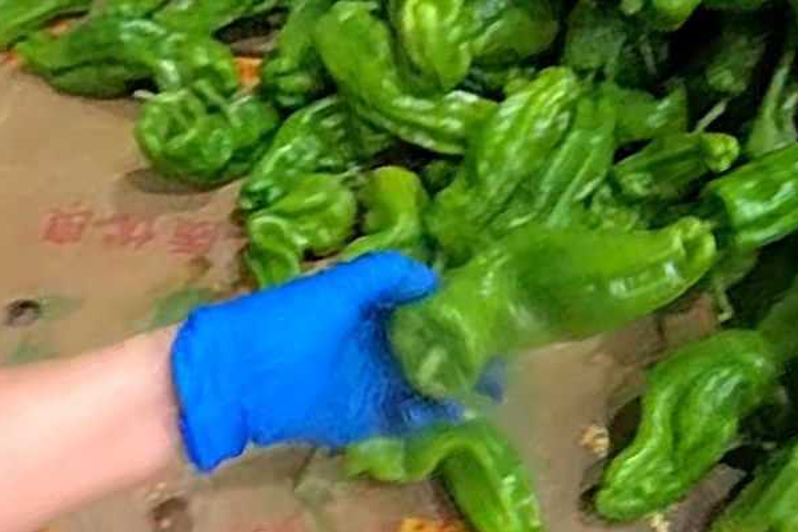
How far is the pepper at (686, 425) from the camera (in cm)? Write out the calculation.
Edge pixels: (750, 330), (610, 521)
True size ~ 13.3 cm
Size in the image = sqrt((750 - 610)**2 + (521 - 330)**2) = 237 px
Focal length ~ 980 px
Depth = focal length * true size / size in the image = 980 * 13.3 / 237 = 55.0 cm
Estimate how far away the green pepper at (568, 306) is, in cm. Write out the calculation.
Edge pixels: (403, 373), (707, 222)
True size ~ 15.1 cm
Size in the image = sqrt((707 - 403)**2 + (373 - 222)**2) = 339 px
Depth = focal length * true size / size in the image = 980 * 15.1 / 339 = 43.7 cm
